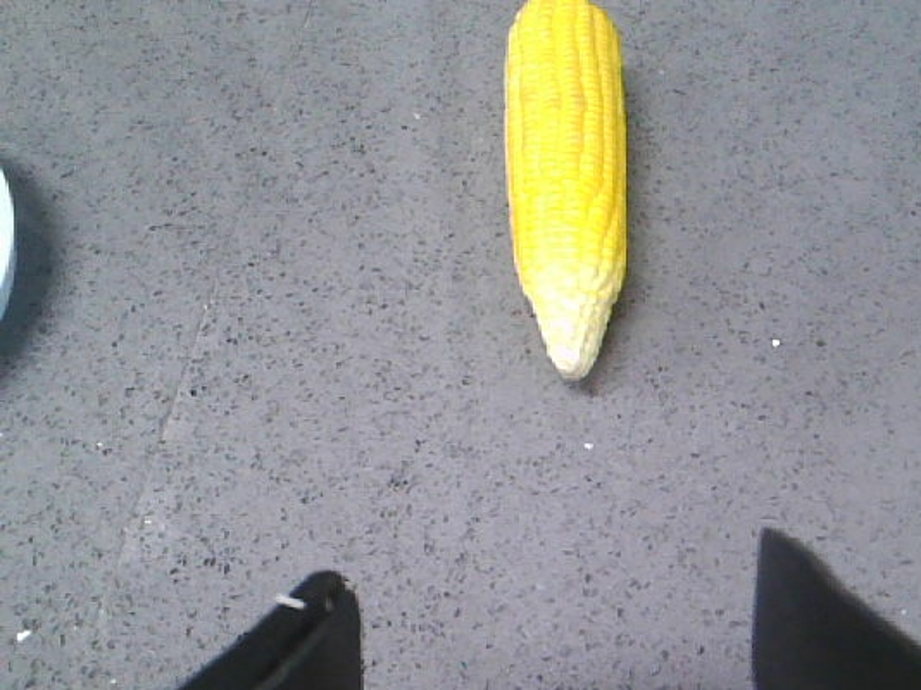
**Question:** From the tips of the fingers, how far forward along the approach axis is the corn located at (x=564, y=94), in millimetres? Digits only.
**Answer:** 255

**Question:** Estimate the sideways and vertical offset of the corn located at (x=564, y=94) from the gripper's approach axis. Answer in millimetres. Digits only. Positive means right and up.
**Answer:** [2, 64]

